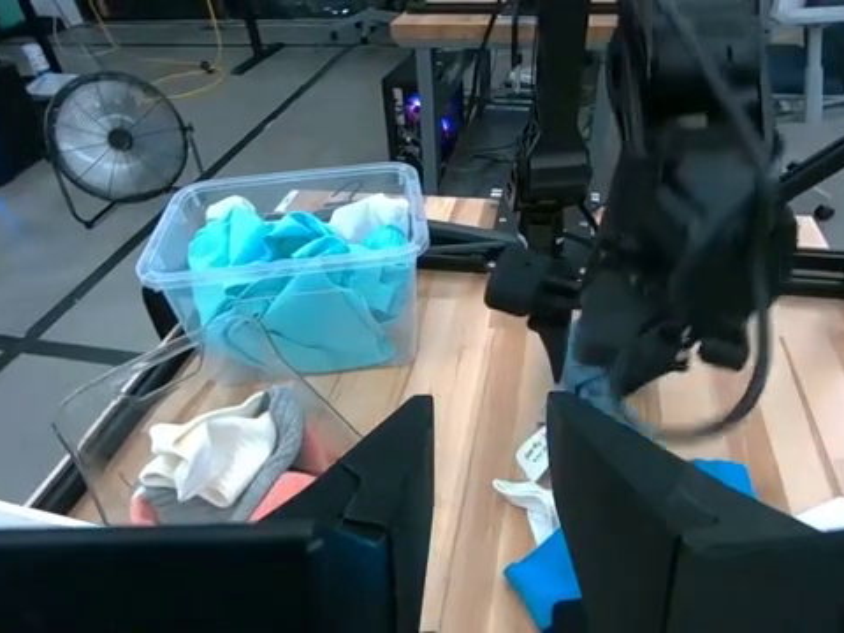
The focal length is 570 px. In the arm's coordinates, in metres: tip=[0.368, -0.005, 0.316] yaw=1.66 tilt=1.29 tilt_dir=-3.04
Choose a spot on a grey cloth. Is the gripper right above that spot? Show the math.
Grey cloth: at (157, 494)
Spot straight below the gripper: below the picture
Offset right in the picture ≈ -0.222 m
Offset up in the picture ≈ 0.168 m
Picture right, in the arm's axes = (cos(yaw), sin(yaw)) = (cos(1.66), sin(1.66)) = (-0.089, 0.996)
Picture up, in the arm's axes = (-sin(yaw), cos(yaw)) = (-0.996, -0.089)
Move = offset right * picture right + offset up * picture up = -0.222 * (-0.089, 0.996) + 0.168 * (-0.996, -0.089) = (-0.148, -0.236) m
New position = tip + move = (0.368, -0.005) + (-0.148, -0.236) = (0.220, -0.241) m
Length of the move = sqrt((-0.148)^2 + (-0.236)^2) = 0.279 m
Lined up (within 0.02 m)? 0.279 >= 0.02, so no
